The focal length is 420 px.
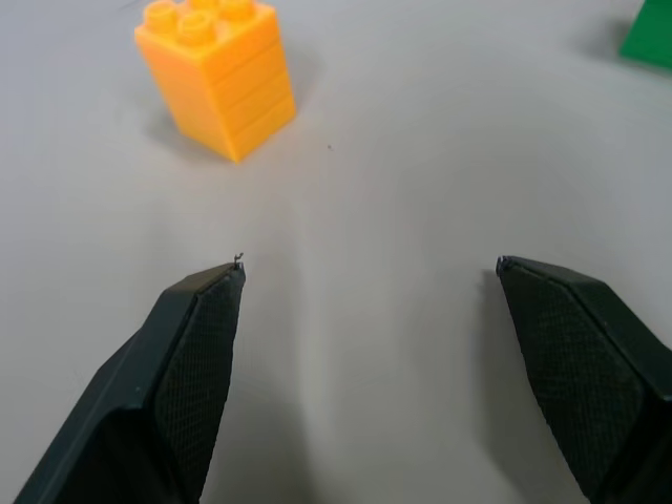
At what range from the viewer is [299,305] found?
10.5cm

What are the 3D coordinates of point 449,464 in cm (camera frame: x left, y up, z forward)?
(-2.3, -4.2, 8.2)

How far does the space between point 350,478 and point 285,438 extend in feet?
0.051

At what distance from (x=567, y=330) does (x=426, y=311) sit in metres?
0.035

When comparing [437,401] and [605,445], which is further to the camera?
[437,401]

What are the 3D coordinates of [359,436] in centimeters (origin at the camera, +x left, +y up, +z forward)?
(-0.5, -3.8, 8.7)

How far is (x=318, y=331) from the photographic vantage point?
0.101 metres

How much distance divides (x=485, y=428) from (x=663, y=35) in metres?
0.148

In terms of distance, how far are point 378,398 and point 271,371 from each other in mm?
25

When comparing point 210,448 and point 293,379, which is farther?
point 293,379

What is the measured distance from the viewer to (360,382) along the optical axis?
9.3cm

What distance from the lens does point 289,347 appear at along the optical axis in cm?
9.9

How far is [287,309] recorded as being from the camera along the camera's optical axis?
0.344 feet

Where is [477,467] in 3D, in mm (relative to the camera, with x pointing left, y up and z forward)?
(-28, -43, 82)

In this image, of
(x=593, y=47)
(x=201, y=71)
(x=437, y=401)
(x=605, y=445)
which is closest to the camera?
(x=605, y=445)

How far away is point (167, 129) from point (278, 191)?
57 millimetres

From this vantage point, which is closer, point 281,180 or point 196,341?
point 196,341

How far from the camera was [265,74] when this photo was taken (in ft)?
0.427

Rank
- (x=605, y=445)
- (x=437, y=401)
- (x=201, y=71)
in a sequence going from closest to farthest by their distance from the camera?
1. (x=605, y=445)
2. (x=437, y=401)
3. (x=201, y=71)

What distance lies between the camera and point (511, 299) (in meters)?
0.088

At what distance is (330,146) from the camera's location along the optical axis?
5.56 inches

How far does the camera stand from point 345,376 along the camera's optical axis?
94 millimetres
